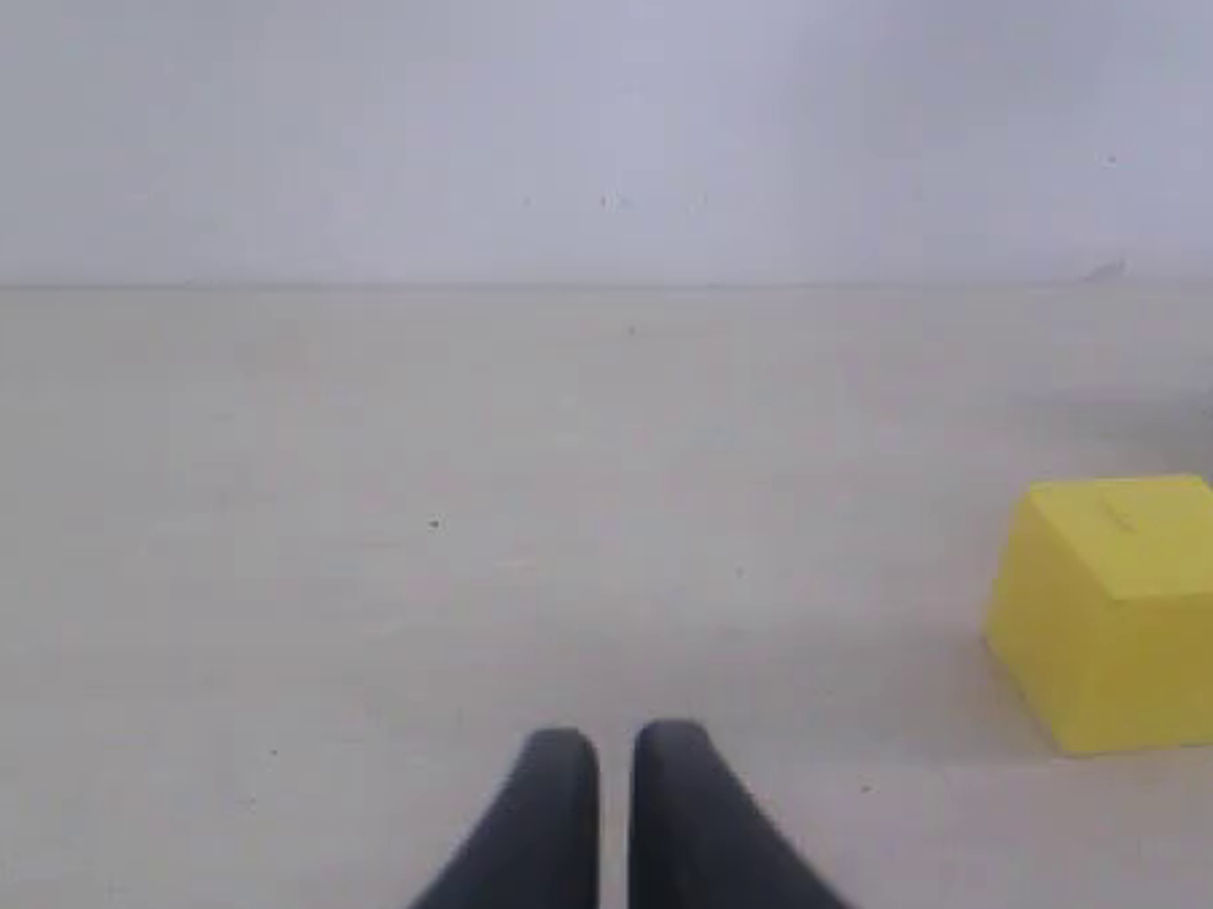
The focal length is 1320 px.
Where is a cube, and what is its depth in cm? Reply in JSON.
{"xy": [1139, 609], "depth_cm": 36.4}
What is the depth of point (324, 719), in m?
0.39
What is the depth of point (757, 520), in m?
0.50
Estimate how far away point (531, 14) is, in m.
0.60
